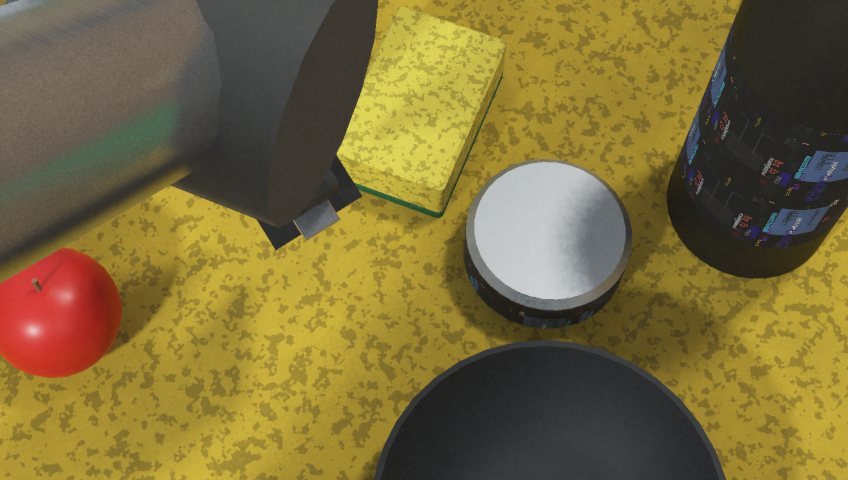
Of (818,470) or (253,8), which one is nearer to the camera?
(253,8)

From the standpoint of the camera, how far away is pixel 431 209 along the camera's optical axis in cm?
70.0

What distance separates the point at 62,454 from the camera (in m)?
0.650

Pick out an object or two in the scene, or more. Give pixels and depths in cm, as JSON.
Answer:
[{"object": "sponge", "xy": [421, 110], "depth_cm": 69.5}]

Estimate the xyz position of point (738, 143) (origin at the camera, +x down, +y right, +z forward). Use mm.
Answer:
(-44, 143, 598)

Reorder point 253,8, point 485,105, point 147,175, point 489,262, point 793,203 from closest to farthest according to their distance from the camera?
point 147,175, point 253,8, point 793,203, point 489,262, point 485,105

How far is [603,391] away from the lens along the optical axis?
0.637 meters

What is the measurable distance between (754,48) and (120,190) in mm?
328

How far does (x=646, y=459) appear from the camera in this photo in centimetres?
63.5

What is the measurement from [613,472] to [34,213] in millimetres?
425

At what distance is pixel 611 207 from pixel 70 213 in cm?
42.3

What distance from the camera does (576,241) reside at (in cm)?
66.5

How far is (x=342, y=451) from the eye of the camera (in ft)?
2.144

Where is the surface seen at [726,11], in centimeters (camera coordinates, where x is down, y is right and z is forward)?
(-13.3, 17.6, 76.8)

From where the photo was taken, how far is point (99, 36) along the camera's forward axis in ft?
0.995

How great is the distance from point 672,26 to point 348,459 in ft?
1.033

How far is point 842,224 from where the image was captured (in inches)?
28.00

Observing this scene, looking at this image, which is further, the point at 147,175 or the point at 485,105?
the point at 485,105
